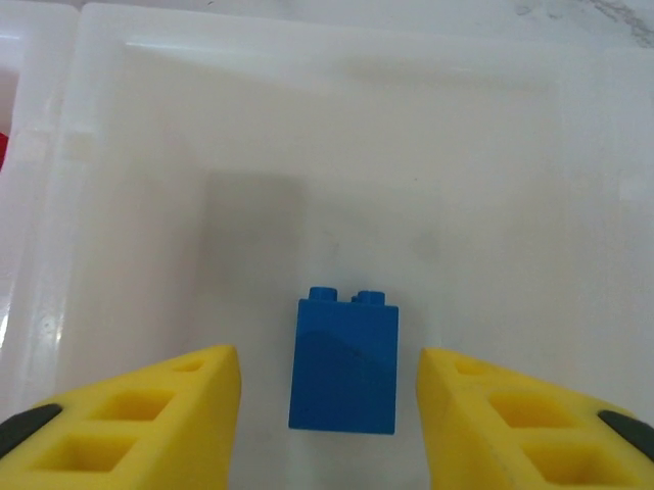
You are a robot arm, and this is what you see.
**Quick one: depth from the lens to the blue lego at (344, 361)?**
About 12.0 cm.

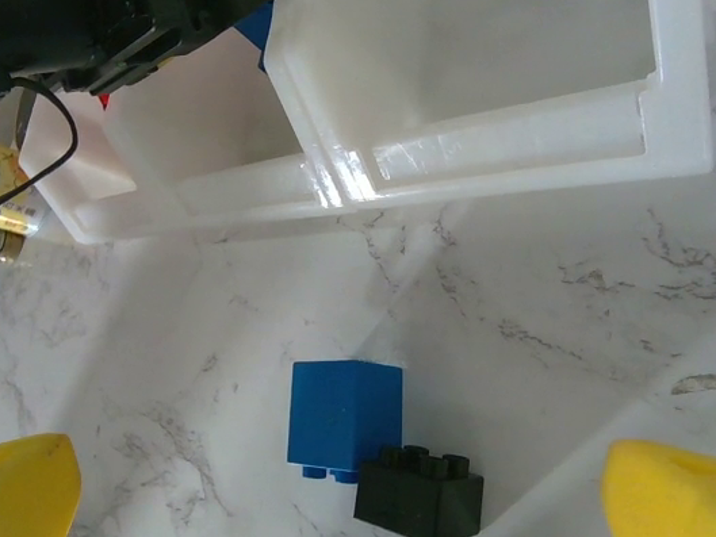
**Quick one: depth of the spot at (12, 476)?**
About 7.5 cm.

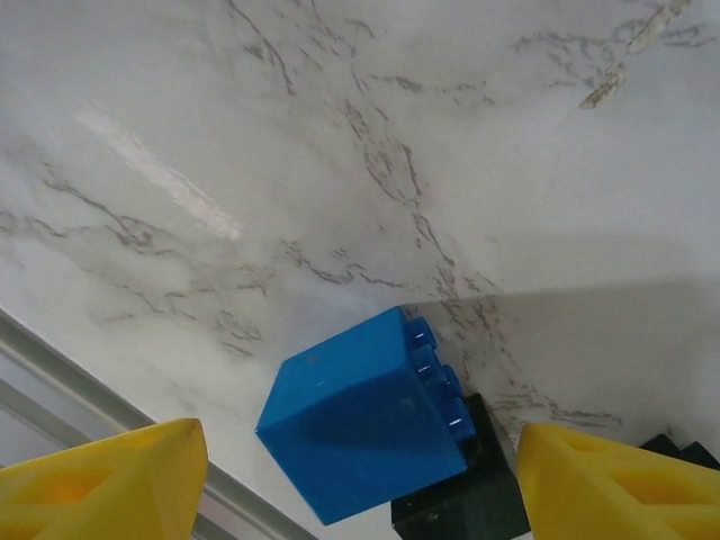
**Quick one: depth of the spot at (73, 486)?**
About 7.2 cm.

